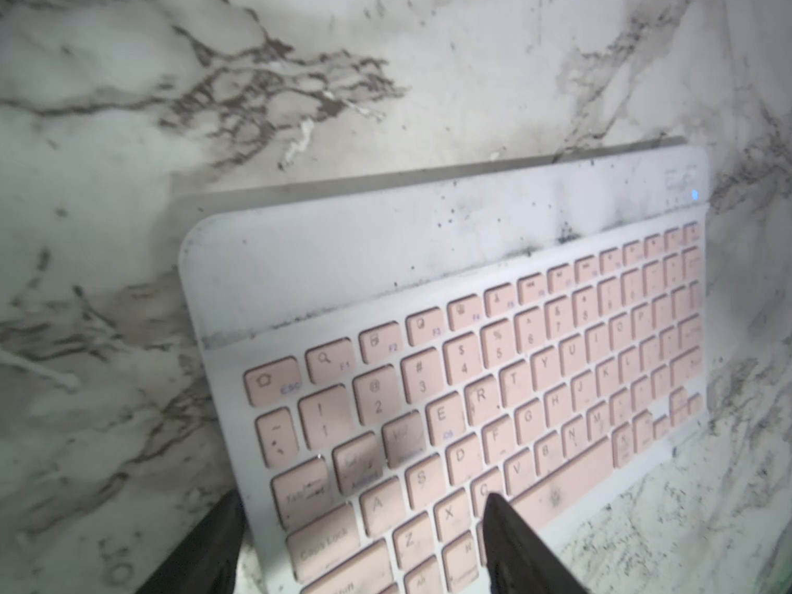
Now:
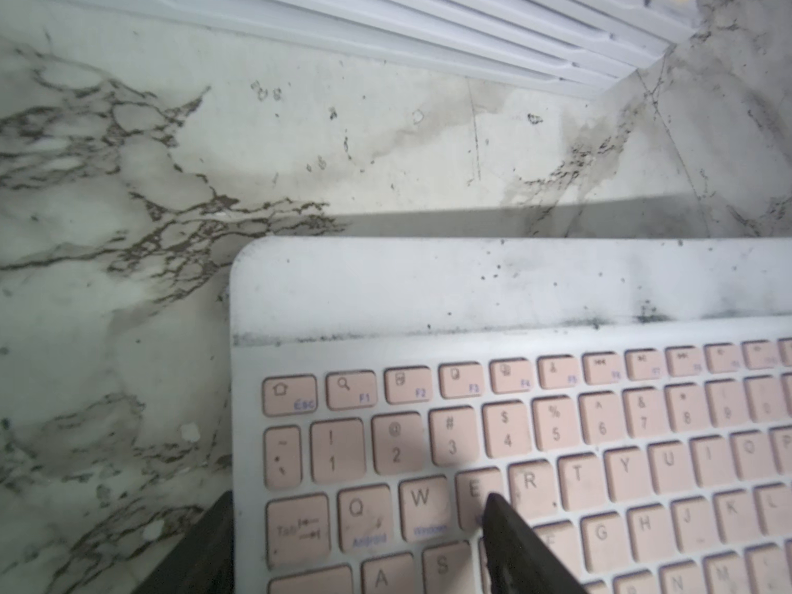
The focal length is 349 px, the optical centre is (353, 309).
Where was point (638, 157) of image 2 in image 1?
[692, 34]
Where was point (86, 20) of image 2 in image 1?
out of view
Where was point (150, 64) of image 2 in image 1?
out of view
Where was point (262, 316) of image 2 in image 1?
moved
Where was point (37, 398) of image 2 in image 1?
[106, 266]
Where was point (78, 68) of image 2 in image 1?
out of view
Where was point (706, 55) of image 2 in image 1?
out of view
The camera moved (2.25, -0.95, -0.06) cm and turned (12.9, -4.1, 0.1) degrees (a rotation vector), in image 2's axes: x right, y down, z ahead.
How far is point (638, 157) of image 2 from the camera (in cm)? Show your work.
Match in image 1: (692, 34)
Lens distortion: small, but non-square pixels can throw off triangulation
Depth by eye ≈ 14.6 cm
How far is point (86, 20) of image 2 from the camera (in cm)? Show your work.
Match in image 1: out of view, so can't triangulate
Depth by eye ≈ 8.1 cm
